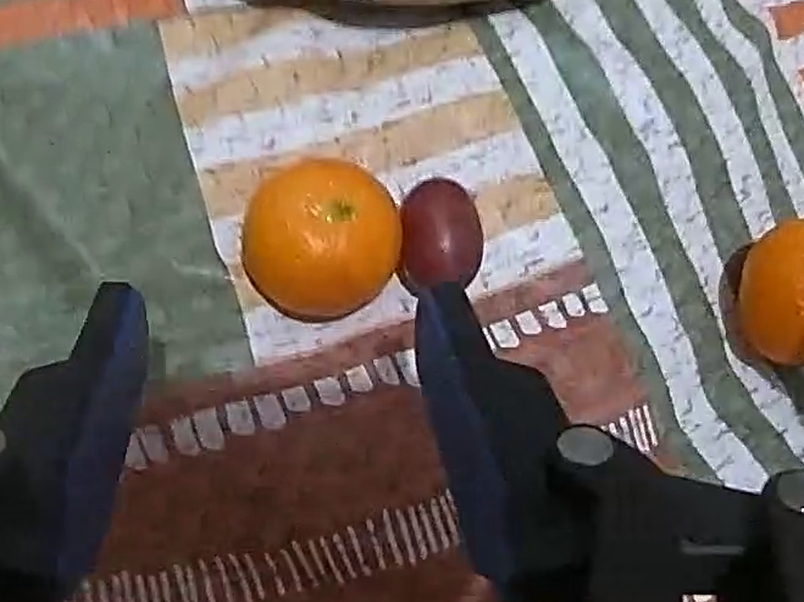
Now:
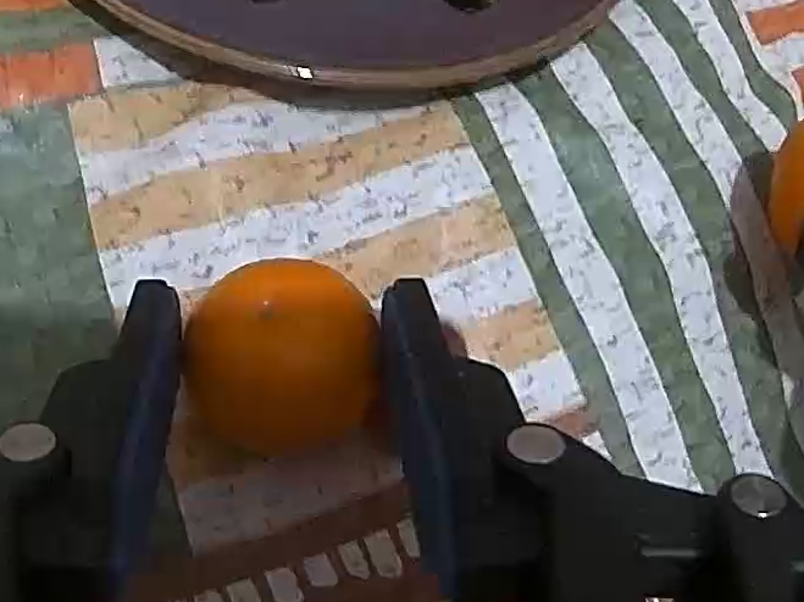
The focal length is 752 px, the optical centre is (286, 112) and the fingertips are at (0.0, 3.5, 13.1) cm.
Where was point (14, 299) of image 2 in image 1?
[115, 165]
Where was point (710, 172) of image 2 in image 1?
[688, 81]
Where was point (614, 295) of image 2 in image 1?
[604, 171]
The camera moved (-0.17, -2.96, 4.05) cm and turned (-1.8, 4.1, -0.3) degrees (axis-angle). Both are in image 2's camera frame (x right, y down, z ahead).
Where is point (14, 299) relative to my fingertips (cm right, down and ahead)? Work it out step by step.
Same point in image 1: (115, 165)
Lens distortion: too large to triangulate
Estimated depth ~ 13.7 cm
Right of the camera ~ -5.3 cm
Down from the camera ~ 3.7 cm
Offset = (right, down, depth) - fingertips = (-5.3, 3.7, 13.7) - (0.0, 3.5, 13.1) = (-5.3, 0.2, 0.6) cm
If I closed now, would that point be between the fingertips? no
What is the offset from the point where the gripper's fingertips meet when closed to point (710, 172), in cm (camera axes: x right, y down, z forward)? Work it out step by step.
Same point in image 1: (688, 81)
Lens distortion: too large to triangulate
Estimated depth ~ 16.6 cm
Right of the camera ~ 10.6 cm
Down from the camera ~ 1.5 cm
Offset = (right, down, depth) - fingertips = (10.6, 1.5, 16.6) - (0.0, 3.5, 13.1) = (10.6, -2.0, 3.5) cm
If I closed now, would that point be between the fingertips? no
